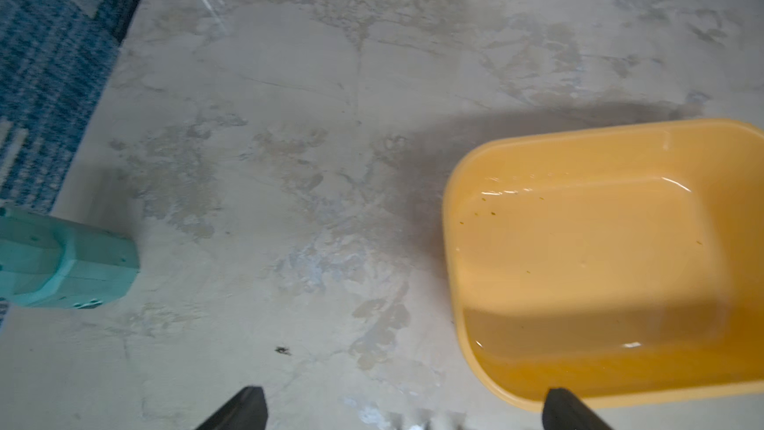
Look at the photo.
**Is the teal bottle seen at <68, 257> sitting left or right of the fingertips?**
left

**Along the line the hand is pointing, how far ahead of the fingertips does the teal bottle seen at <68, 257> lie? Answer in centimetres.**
11.6

